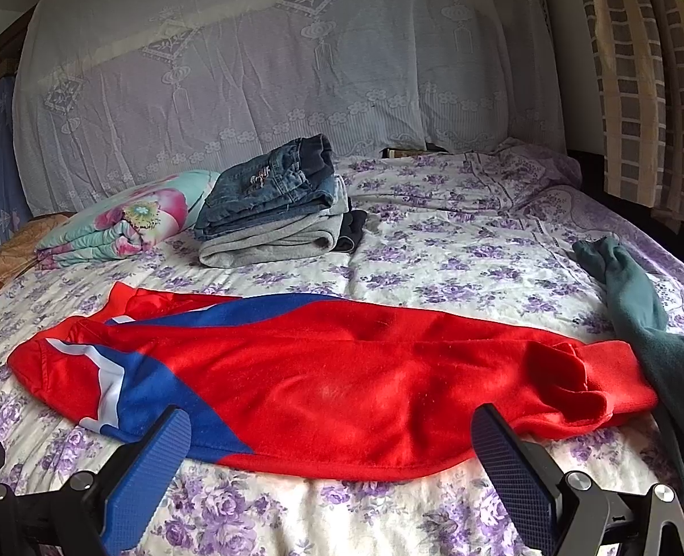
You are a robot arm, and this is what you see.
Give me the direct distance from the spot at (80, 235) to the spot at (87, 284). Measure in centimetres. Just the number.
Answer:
23.2
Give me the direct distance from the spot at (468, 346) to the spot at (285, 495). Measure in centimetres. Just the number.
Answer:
18.3
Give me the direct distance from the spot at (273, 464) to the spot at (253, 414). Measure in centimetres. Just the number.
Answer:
4.8
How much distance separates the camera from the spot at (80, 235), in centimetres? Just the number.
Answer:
65.3
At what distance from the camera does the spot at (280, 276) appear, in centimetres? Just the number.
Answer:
47.5
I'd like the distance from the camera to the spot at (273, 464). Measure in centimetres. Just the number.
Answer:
18.7
